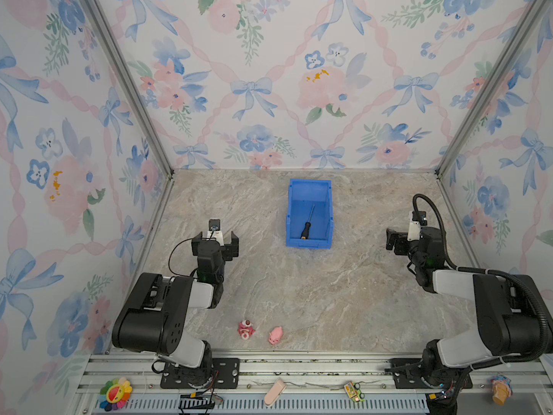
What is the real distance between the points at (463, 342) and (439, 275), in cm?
14.4
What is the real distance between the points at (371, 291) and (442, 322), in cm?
21.4
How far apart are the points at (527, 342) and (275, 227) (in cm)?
75.1
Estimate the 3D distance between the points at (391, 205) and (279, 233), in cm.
45.5
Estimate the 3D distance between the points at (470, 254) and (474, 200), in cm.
20.3
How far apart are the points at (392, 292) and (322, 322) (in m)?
0.245
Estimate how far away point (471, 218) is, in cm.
106.9
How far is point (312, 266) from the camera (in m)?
0.953
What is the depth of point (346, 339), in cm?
81.2
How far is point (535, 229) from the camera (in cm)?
78.7
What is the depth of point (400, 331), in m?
0.825
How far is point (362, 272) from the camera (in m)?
0.940
